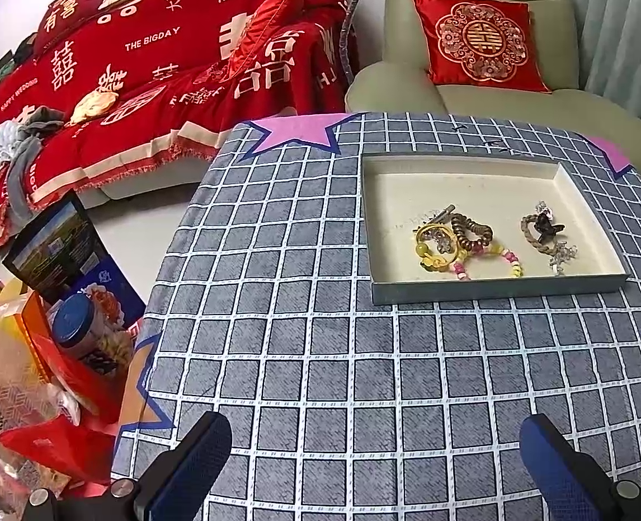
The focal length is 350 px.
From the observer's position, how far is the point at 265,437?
25.1 centimetres

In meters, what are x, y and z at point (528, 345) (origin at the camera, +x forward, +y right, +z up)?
(0.267, 0.189, -0.073)

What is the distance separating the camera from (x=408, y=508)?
0.652 feet

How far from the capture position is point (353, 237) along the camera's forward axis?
0.377 metres

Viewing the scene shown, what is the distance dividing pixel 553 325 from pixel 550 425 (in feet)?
0.824

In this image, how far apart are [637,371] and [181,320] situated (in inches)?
18.81

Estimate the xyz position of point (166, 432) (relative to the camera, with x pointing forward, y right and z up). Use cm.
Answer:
(26.2, -14.5, -14.6)

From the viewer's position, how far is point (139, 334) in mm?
330

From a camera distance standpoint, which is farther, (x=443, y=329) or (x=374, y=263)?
(x=374, y=263)

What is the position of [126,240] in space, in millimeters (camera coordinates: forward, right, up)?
(1286, -814, 112)

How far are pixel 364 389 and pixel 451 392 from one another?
7.2cm

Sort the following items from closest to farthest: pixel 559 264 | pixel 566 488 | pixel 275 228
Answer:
pixel 566 488 < pixel 559 264 < pixel 275 228

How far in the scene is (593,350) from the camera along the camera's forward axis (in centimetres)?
24.9

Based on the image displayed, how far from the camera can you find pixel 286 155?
50.8cm

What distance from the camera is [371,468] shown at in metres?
0.224

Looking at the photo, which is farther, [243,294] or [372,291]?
[243,294]

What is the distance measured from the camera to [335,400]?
264mm

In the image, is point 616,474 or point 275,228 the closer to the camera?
point 616,474

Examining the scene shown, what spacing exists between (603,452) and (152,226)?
1.480m

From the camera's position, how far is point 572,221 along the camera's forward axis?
36.0cm

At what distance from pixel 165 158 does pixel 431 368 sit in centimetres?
111.1

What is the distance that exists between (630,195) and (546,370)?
408mm

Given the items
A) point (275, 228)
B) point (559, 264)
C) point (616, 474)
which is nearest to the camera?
point (616, 474)
